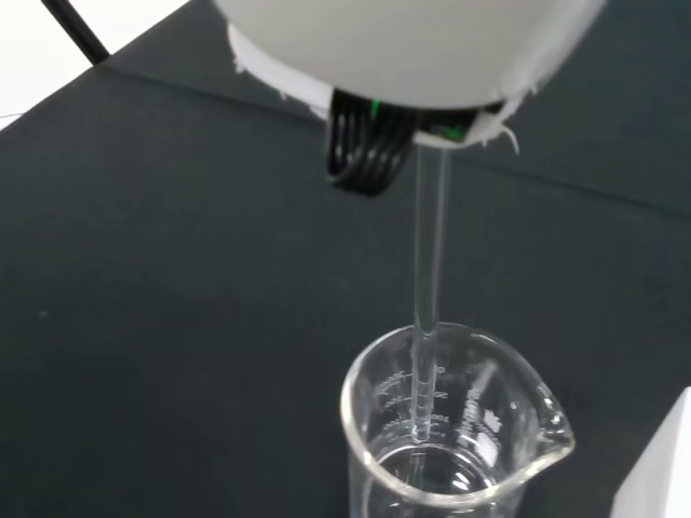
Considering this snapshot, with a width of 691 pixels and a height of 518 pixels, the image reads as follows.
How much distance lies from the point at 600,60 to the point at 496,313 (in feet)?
0.98

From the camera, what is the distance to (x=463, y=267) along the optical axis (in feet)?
1.28

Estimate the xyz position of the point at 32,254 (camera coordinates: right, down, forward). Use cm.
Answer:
(-19.0, -0.4, 40.1)

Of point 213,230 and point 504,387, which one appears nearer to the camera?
point 504,387

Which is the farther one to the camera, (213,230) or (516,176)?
(516,176)

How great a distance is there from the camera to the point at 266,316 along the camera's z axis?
1.196 ft

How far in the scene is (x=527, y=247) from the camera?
401mm

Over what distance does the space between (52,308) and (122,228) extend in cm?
6.9

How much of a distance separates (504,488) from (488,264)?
21.1 cm

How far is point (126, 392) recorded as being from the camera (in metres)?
0.33

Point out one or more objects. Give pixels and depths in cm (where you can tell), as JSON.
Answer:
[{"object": "spout", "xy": [551, 426], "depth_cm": 21.5}, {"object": "rod", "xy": [429, 291]}]

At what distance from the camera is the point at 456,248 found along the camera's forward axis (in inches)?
15.77

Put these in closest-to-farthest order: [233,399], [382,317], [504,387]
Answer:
1. [504,387]
2. [233,399]
3. [382,317]

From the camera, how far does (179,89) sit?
0.53 m

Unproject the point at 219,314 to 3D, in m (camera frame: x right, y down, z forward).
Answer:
(-0.072, 0.030, 0.366)

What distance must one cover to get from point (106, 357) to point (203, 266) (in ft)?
0.25

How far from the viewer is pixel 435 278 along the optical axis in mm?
377

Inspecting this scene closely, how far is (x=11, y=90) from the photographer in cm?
53.5
